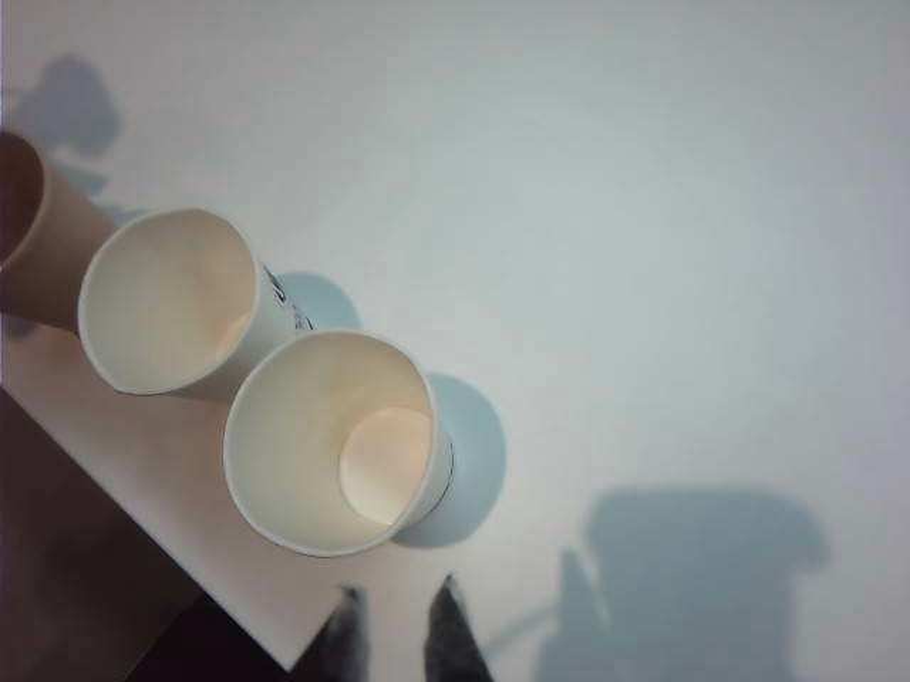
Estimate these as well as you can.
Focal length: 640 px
How far ahead of your fingertips is the brown cup at x=51, y=228, counting only the way the gripper faces?
Answer: The forward distance from the fingertips along the gripper's axis to the brown cup at x=51, y=228 is 18.3cm.
What lateral offset do the fingertips have to make up to be aligned with the inner white cup at x=339, y=446?
Answer: The left/right displacement of the inner white cup at x=339, y=446 relative to the tool tip is 5.2cm to the left.
How far in the gripper's pointing direction does the inner white cup at x=339, y=446 lie beyond the fingertips?
Answer: For the fingertips to be even with the inner white cup at x=339, y=446, the arm must advance 16.7cm.
Please say whether the brown cup at x=51, y=228 lies to the right of the robot's hand.
Answer: no
